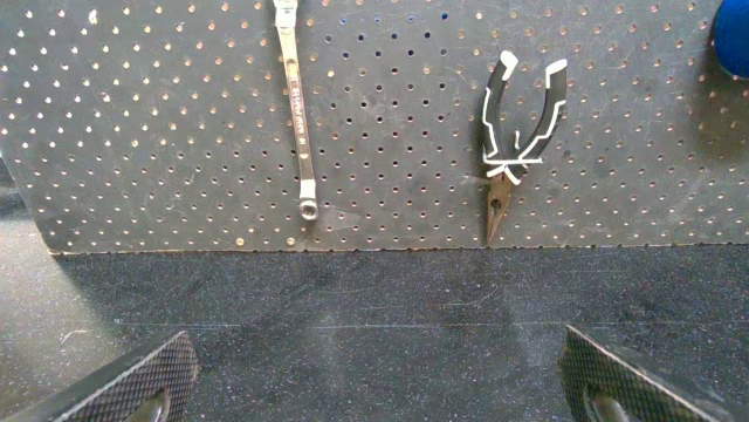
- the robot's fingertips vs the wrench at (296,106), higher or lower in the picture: lower
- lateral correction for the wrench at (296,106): left
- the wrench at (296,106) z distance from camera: 30.6 centimetres
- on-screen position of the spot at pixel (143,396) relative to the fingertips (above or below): below
